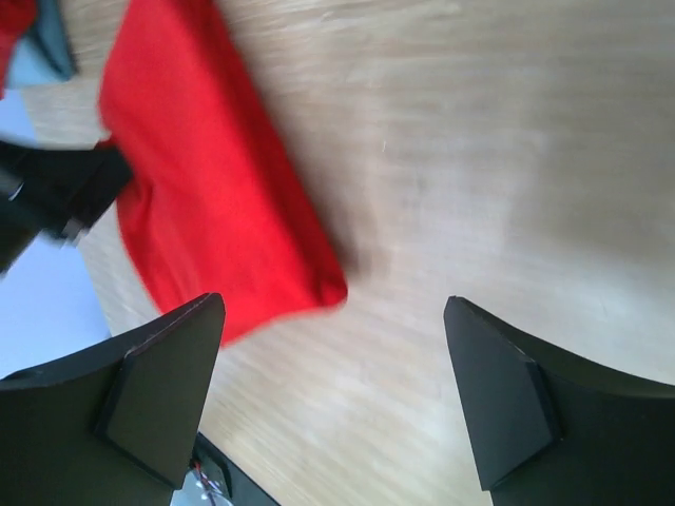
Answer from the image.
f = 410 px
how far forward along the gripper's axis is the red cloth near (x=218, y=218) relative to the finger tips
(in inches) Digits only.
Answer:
3.8
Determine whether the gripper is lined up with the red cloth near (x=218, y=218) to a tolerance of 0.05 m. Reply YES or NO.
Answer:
NO.
